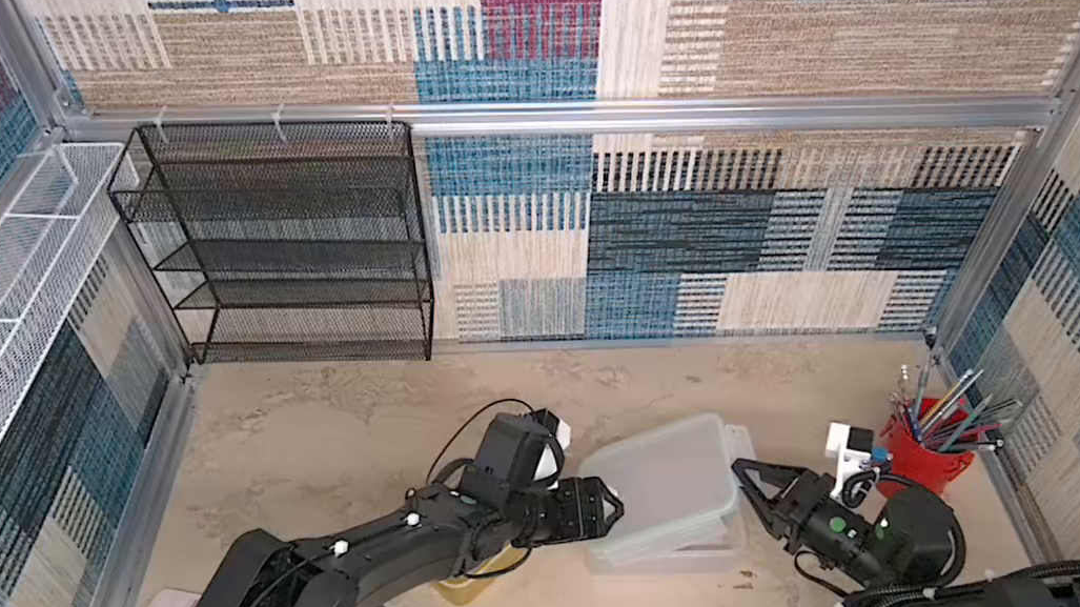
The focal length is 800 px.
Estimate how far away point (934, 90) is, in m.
0.961
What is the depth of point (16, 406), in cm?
71.4
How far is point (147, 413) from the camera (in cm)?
119.1
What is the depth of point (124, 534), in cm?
108.8
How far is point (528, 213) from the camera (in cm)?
109.6
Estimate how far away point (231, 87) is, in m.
0.938
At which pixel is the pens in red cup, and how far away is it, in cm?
(948, 419), 100.1 cm
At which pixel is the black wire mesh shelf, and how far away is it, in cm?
(263, 238), 111.1 cm
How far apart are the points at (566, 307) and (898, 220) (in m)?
0.483
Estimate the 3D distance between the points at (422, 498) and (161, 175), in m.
0.587
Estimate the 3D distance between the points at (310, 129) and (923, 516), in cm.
78.4
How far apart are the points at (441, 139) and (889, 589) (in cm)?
72.7
